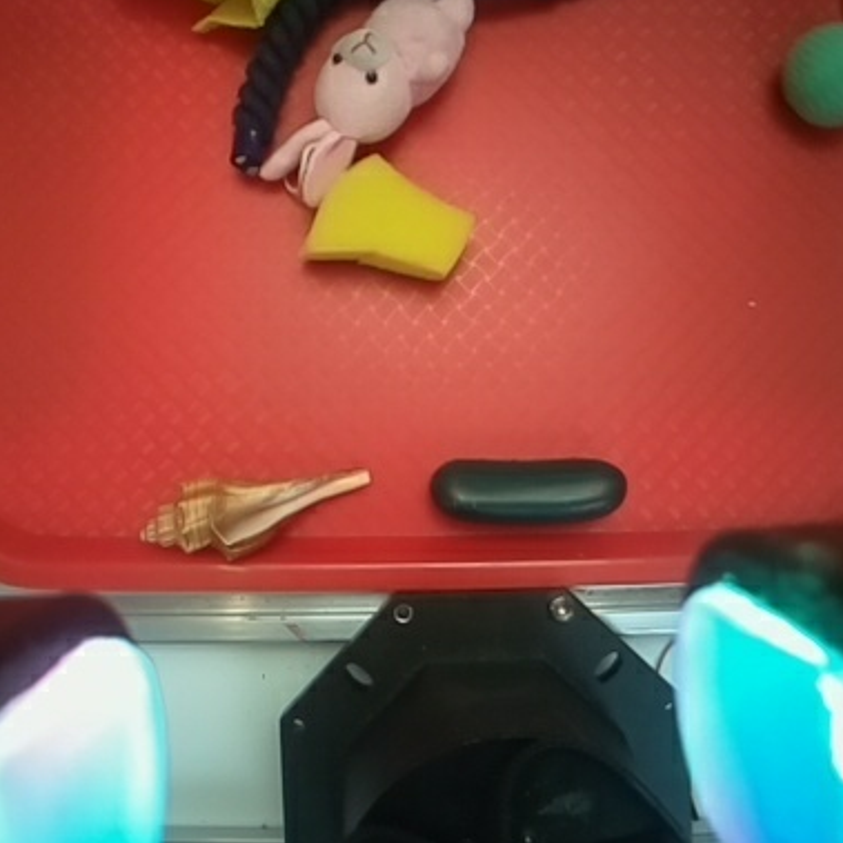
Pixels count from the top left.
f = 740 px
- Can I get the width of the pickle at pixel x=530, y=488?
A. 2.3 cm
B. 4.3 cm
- A. 2.3 cm
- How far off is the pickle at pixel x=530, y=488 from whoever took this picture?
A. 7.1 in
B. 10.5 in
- B. 10.5 in
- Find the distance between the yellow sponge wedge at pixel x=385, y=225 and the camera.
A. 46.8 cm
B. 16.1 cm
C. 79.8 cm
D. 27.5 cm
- D. 27.5 cm
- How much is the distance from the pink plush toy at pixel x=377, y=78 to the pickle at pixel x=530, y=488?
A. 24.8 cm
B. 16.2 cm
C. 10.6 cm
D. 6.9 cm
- B. 16.2 cm
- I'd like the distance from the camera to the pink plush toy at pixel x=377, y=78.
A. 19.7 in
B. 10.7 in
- B. 10.7 in
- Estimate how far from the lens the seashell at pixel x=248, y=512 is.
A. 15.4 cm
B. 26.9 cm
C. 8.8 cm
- B. 26.9 cm
